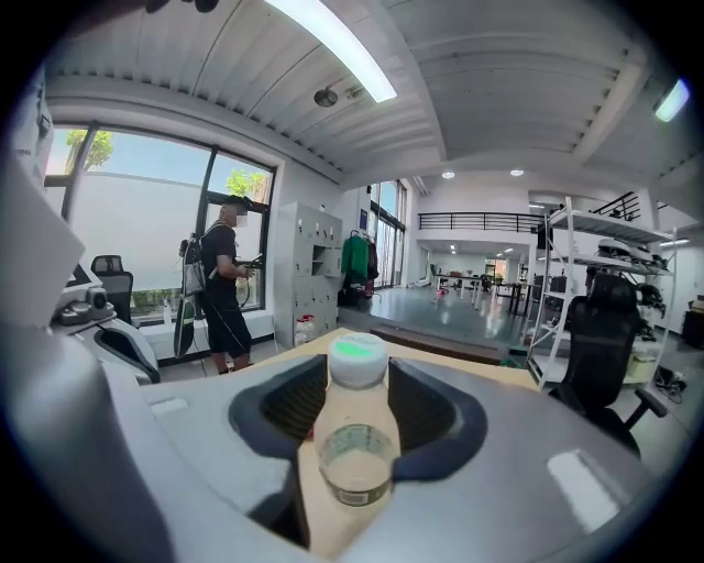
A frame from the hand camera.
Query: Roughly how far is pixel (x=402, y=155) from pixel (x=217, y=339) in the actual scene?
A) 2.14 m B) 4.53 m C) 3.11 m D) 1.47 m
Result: C
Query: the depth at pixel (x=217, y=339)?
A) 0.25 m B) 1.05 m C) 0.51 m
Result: B
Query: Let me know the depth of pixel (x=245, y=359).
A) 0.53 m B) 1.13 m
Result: B
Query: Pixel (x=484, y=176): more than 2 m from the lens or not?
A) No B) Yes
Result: B
